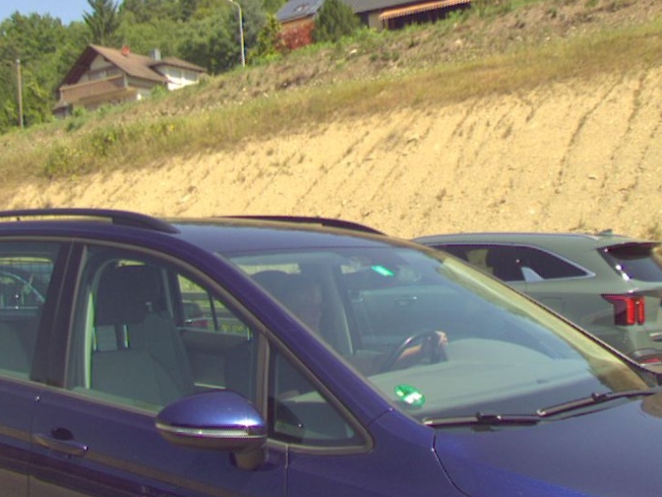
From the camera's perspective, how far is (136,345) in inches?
171

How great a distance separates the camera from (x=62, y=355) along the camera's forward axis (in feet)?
17.4

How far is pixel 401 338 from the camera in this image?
13.2ft

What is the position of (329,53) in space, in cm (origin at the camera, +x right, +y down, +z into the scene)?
(-10, -909, 4717)

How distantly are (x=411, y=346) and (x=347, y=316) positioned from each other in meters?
0.31

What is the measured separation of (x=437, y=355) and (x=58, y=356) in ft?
7.77

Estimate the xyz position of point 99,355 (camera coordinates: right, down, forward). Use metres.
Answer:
(-1.25, 0.56, 5.25)

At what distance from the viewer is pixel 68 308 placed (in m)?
3.13

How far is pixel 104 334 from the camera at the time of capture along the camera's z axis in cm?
454

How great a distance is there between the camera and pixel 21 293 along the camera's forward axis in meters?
3.22

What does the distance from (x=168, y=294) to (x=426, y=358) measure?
1390 millimetres

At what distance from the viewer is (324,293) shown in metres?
4.15

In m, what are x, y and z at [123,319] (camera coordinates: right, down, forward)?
(-0.96, 0.32, 4.50)

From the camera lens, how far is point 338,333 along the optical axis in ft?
13.3

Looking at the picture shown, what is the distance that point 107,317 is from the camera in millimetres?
4431
